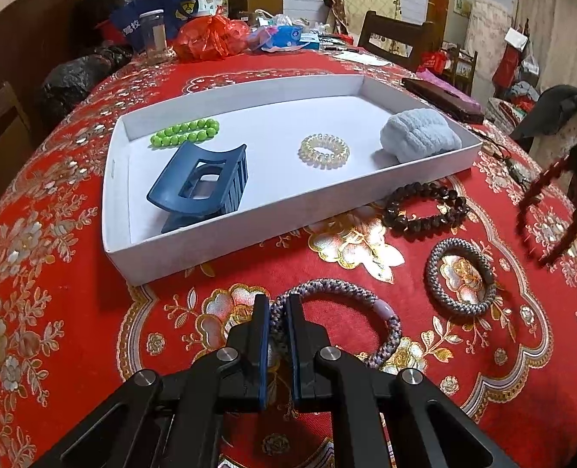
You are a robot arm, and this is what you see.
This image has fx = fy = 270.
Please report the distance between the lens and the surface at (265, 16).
81.2 centimeters.

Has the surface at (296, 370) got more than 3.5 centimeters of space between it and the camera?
Yes.

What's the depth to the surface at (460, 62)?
219.1 centimeters.

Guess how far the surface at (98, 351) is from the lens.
10.5 centimeters.

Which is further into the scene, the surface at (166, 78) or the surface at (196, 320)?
The surface at (166, 78).

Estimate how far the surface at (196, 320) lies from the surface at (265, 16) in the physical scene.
116.1 centimeters.

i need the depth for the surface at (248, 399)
6.5 centimeters.

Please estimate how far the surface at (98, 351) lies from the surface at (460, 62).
371.9 centimeters.

